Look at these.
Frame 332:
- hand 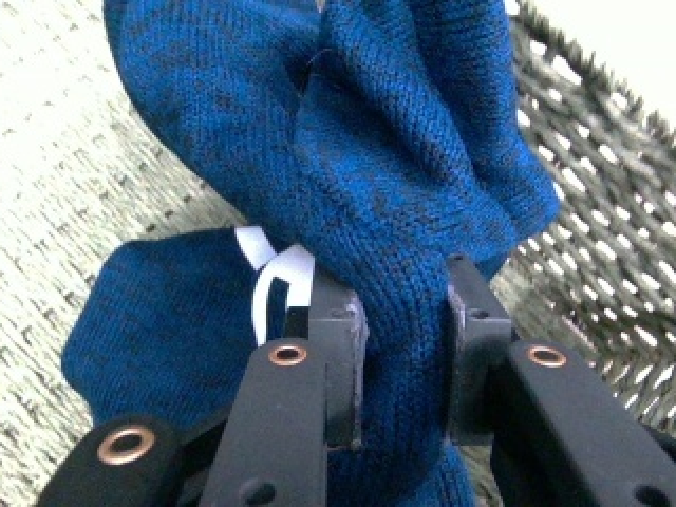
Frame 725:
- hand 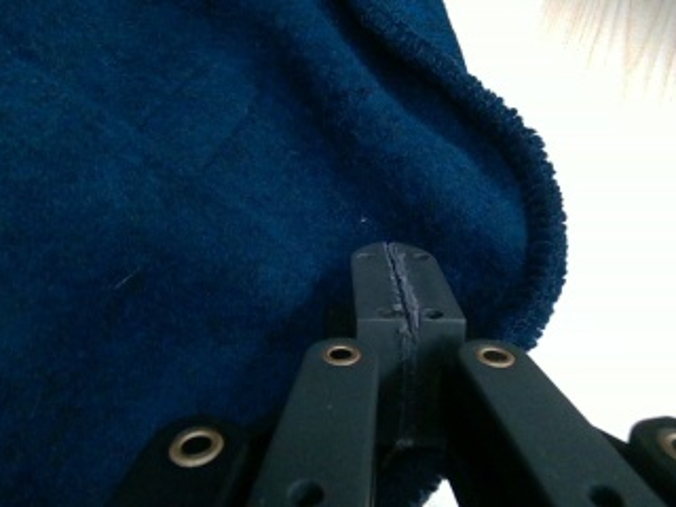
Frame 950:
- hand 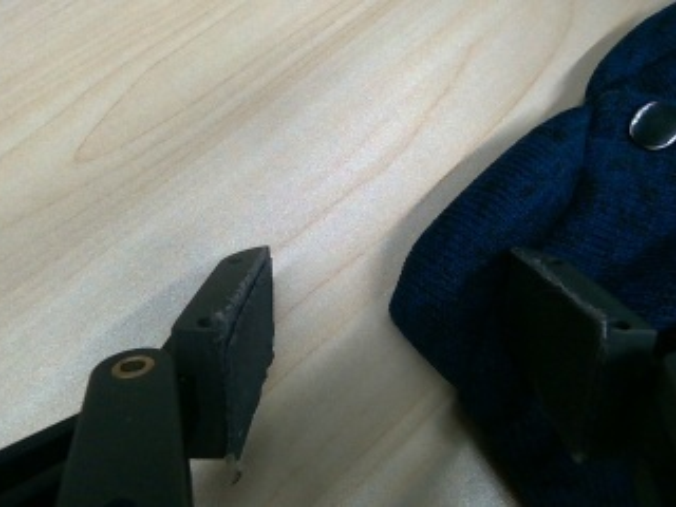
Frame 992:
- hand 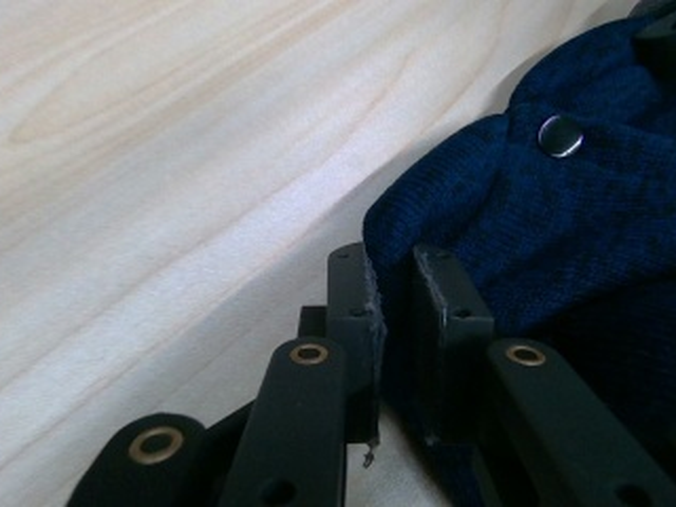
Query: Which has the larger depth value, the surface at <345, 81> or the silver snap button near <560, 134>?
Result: It's the surface at <345, 81>.
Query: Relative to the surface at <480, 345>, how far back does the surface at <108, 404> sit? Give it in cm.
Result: Roughly 2.8 cm.
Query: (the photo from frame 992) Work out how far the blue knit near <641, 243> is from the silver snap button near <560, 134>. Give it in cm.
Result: Roughly 3.6 cm.
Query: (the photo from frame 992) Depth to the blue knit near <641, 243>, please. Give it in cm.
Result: 9.2 cm, roughly.
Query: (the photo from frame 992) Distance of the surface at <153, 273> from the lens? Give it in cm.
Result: 11.4 cm.
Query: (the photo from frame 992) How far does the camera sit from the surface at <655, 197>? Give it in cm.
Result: The depth is 9.8 cm.
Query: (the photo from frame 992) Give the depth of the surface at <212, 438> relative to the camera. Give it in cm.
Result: Maybe 6.1 cm.
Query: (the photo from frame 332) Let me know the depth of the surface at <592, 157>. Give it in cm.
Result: The surface at <592, 157> sits about 13.2 cm away.
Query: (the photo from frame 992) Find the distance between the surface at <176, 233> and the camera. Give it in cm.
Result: The camera is 11.8 cm from the surface at <176, 233>.
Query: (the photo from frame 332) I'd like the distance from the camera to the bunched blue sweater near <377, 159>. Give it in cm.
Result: I'd estimate 9.3 cm.
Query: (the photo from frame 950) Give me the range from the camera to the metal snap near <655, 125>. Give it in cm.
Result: 9.7 cm from the camera.
